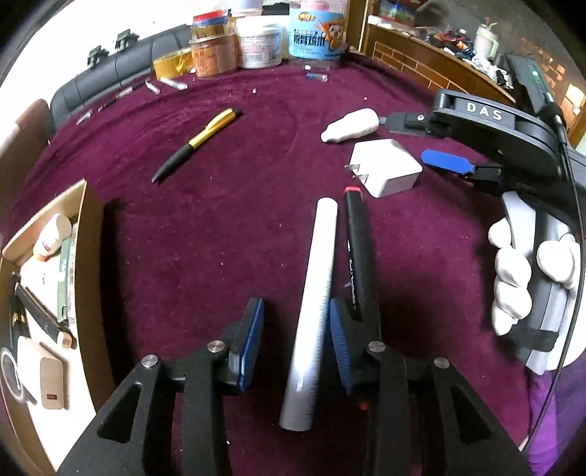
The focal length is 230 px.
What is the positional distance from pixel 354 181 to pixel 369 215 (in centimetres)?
3.5

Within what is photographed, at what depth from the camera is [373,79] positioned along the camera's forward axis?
0.292 m

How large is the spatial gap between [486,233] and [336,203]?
0.161 metres

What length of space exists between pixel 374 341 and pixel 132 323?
0.142 metres

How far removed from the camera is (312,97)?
24.8cm

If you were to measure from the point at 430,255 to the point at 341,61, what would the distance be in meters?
0.404

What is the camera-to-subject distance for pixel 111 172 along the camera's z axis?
178 mm

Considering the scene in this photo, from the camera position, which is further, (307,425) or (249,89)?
(249,89)

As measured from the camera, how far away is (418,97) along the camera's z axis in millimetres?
275

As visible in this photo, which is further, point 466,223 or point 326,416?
point 466,223

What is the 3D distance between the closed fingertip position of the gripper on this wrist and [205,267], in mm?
60

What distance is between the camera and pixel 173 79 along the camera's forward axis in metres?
0.306

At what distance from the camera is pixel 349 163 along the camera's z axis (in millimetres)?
186

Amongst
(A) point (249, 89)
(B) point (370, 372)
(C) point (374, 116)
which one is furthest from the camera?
(A) point (249, 89)

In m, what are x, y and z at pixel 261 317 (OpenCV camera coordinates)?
(-0.017, 0.036, 0.109)

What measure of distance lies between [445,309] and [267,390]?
0.127 meters

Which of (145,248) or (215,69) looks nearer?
(145,248)

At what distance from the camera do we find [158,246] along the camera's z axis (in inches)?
5.52

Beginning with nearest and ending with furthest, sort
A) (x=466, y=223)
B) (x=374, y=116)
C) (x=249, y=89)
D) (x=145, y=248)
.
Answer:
(x=145, y=248) → (x=466, y=223) → (x=374, y=116) → (x=249, y=89)

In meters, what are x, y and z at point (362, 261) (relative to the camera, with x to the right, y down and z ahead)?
(0.041, 0.008, 0.129)

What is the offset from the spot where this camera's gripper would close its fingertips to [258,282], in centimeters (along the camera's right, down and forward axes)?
(-2.1, -1.4, 0.2)

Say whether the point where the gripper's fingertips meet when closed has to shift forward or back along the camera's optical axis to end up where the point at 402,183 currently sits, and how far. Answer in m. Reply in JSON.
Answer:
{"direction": "forward", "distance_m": 0.032}

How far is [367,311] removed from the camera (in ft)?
0.365

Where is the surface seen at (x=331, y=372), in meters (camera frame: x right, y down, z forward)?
(0.021, 0.069, 0.110)

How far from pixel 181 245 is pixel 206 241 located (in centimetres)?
1.9

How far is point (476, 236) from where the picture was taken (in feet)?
0.519

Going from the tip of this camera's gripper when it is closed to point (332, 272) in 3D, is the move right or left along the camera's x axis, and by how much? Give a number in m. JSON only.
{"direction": "right", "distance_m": 0.023}
